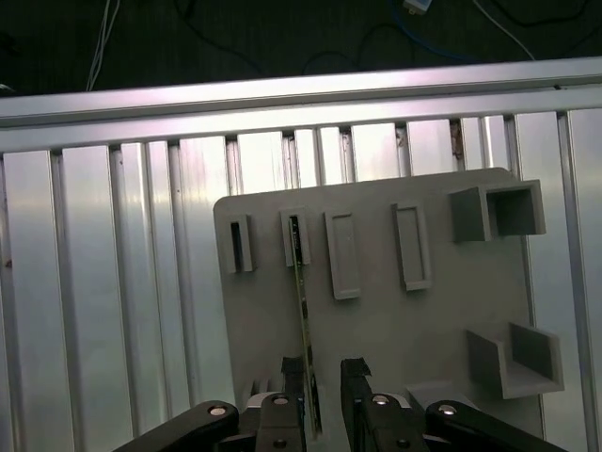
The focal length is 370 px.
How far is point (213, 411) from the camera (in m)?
0.111
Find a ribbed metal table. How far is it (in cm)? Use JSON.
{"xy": [95, 283], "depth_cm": 25.1}
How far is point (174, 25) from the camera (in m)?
1.072
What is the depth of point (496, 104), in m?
0.265
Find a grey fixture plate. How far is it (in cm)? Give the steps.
Position in the image: (404, 330)
Edges: (228, 331), (526, 301)
Apparent size = sqrt((526 - 228)^2 + (331 - 301)^2) = 300 px
True size: about 20.6 cm
Depth = focal length * true size / apparent size = 370 * 20.6 / 300 = 25.4 cm
